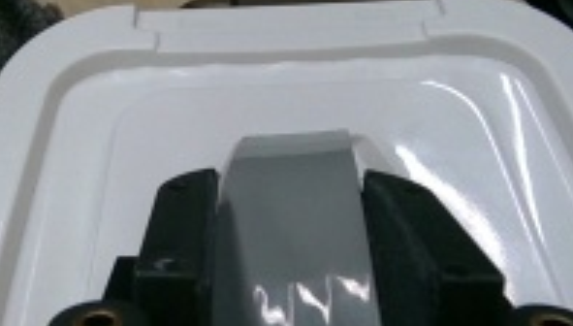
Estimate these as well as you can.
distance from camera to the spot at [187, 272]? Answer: 2.8 inches
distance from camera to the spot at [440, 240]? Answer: 3.1 inches
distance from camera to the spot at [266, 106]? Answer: 6.8 inches
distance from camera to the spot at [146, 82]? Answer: 6.9 inches
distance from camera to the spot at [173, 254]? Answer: 2.9 inches
